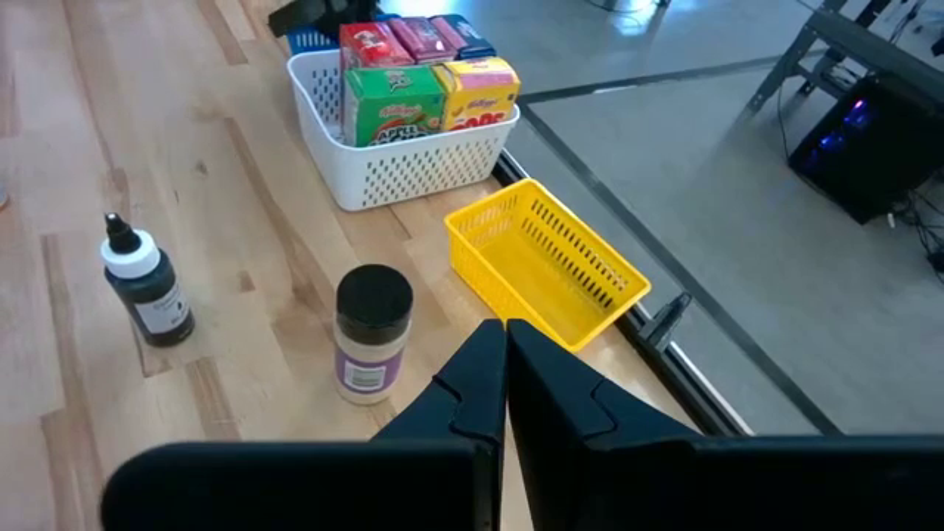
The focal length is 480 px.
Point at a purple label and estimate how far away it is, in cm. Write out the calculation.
Pixel: (365, 376)
Edges: (336, 369), (397, 371)
Apparent size = √((397 − 336)² + (371 − 369)²) = 61 px
True size ≈ 4.0 cm
Depth = focal length × true size / apparent size = 480 × 4.0 / 61 = 31.5 cm
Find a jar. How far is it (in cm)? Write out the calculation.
Pixel: (375, 292)
Edges: (333, 330), (407, 337)
Apparent size = √((407 − 333)² + (337 − 330)²) = 74 px
True size ≈ 4.4 cm
Depth = focal length × true size / apparent size = 480 × 4.4 / 74 = 28.5 cm
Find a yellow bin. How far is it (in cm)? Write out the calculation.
Pixel: (549, 275)
Edges: (471, 205), (604, 326)
Apparent size = √((604 − 471)² + (326 − 205)²) = 180 px
True size ≈ 15.9 cm
Depth = focal length × true size / apparent size = 480 × 15.9 / 180 = 42.4 cm
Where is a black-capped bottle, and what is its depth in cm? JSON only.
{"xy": [139, 270], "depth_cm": 28.0}
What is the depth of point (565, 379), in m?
0.07
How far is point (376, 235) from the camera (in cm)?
44.9
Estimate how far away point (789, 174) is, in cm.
228.4
